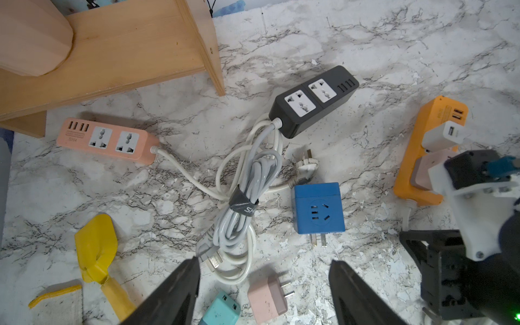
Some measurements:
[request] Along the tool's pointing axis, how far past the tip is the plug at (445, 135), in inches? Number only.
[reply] 6.5
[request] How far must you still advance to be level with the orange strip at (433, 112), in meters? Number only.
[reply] 0.221
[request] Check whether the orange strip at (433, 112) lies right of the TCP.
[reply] Yep.
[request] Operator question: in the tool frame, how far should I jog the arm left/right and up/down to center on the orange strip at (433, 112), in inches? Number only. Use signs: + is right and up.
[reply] [10.4, 1.2]
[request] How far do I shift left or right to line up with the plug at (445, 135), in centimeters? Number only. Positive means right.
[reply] 23.7
